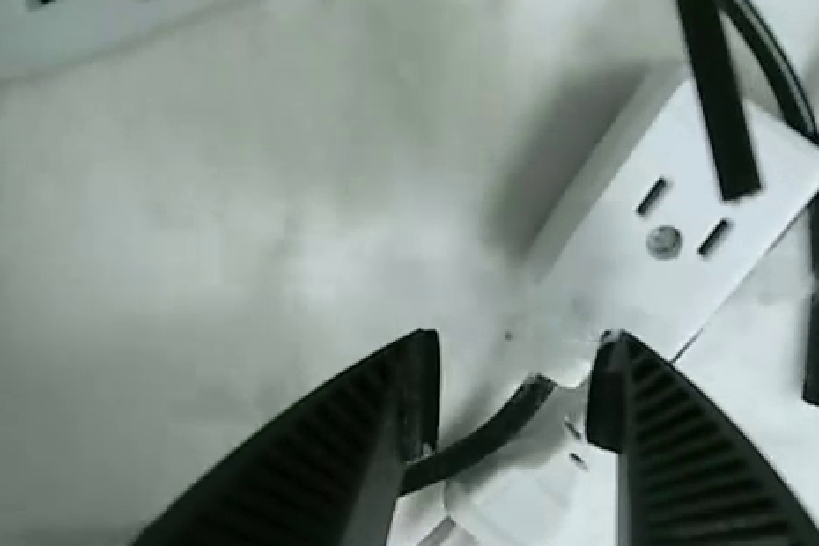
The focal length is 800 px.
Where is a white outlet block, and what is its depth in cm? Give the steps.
Position in the image: (640, 252)
Opposite edges: (570, 186), (726, 299)
Size in the image = √((726 - 570)² + (299 - 186)²) = 193 px
Real size ≈ 3.4 cm
Depth = focal length × real size / size in the image = 800 × 3.4 / 193 = 14.1 cm
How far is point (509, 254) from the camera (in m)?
0.152
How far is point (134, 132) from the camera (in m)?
0.147
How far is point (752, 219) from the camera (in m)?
0.136
